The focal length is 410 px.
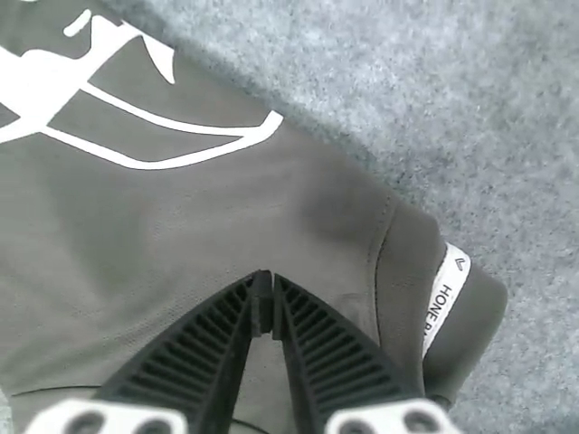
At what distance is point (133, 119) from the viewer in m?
0.13

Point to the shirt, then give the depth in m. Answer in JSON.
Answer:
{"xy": [164, 200], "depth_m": 0.143}

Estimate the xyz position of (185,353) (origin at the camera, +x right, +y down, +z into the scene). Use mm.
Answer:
(-25, 31, 92)

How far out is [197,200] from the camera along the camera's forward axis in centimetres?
14.4

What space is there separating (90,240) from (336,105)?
0.328 ft

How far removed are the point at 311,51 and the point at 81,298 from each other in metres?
0.12

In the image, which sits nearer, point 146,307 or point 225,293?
point 225,293

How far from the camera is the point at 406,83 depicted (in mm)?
147

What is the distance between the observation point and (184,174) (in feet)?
0.46

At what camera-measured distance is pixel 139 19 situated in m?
0.14

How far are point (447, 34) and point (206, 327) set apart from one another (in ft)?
0.41

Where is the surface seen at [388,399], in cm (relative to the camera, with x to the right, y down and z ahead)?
(1.8, 3.6, 8.0)

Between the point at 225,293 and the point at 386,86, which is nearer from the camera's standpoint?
the point at 225,293

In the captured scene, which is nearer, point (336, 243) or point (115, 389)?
point (115, 389)

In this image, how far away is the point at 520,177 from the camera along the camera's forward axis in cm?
15.9

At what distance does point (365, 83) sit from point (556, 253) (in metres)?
0.11

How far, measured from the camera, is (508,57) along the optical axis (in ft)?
0.48

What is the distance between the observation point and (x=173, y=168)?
0.14 metres
